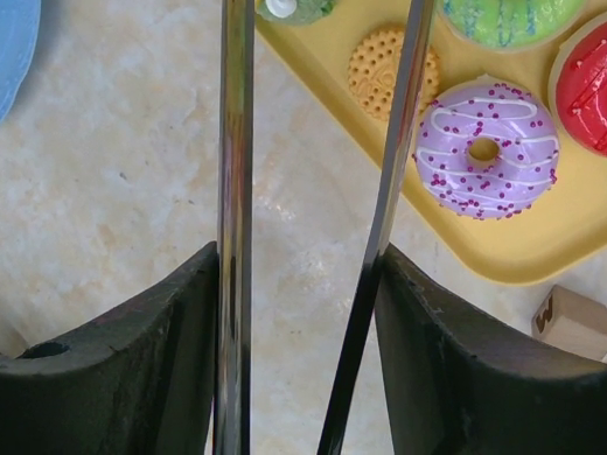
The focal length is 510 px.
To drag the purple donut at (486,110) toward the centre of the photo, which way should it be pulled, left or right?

left

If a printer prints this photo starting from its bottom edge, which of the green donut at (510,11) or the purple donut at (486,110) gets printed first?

the purple donut

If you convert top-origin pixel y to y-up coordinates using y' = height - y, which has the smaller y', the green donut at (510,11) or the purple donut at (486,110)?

the purple donut

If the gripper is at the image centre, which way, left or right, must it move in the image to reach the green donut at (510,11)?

right

